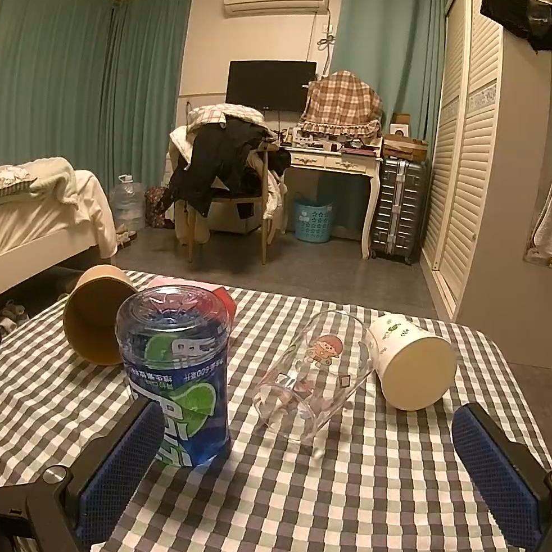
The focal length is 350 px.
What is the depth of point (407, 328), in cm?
29.9
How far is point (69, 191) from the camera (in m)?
1.155
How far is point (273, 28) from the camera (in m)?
2.237
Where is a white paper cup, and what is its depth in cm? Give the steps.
Location: (414, 361)
Endpoints: (375, 372), (451, 343)
Size in the image = √((451 - 375)² + (372 - 343)²) = 81 px
True size ≈ 6.8 cm
Distance = focal length · true size / size in the image = 350 · 6.8 / 81 = 29.4 cm
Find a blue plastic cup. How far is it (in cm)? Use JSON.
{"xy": [175, 375], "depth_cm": 17.5}
